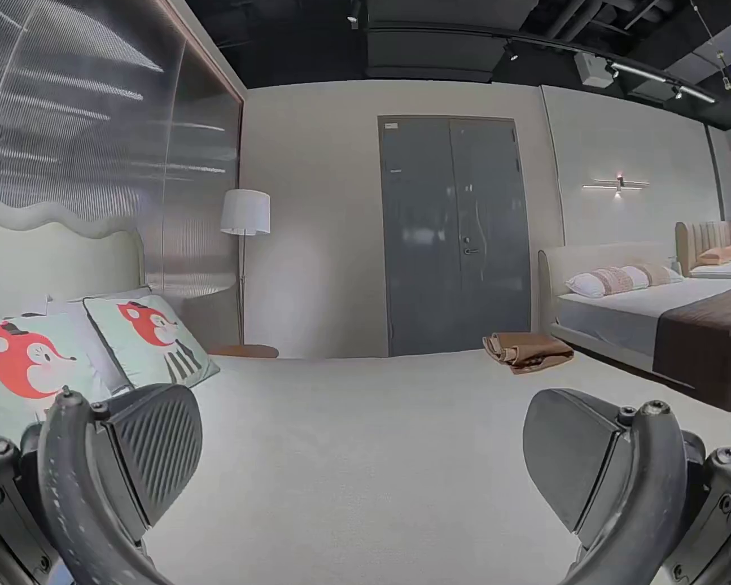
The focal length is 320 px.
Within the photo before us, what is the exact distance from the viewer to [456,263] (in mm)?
2956

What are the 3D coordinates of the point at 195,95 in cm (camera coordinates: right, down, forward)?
(-130.2, -142.7, 186.8)

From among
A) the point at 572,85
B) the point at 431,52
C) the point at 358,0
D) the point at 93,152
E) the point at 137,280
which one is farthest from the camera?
the point at 572,85

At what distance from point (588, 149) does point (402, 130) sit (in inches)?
85.93

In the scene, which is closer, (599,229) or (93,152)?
(93,152)

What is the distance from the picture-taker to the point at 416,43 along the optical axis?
2181 mm

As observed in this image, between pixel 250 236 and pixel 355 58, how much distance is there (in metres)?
2.137

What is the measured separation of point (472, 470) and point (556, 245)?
3.066 meters

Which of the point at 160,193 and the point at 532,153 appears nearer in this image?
the point at 160,193

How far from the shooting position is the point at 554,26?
2.278m

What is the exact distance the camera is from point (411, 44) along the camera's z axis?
7.247 feet

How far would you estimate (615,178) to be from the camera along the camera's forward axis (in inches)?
111.42

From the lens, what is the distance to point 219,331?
96.38 inches

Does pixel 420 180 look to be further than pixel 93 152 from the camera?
Yes

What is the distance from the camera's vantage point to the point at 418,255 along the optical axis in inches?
115.71

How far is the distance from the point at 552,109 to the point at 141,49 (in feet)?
12.583

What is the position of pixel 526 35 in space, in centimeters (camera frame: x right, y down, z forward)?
(140.5, -212.1, 189.5)

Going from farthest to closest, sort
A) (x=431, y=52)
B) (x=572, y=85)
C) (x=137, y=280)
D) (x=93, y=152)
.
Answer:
(x=572, y=85) > (x=431, y=52) > (x=137, y=280) > (x=93, y=152)

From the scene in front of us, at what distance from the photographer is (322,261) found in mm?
2916

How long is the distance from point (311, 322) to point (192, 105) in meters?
2.105

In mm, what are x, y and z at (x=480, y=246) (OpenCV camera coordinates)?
(1109, -420, 2941)

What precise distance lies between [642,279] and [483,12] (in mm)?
2798

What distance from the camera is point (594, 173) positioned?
283.4cm
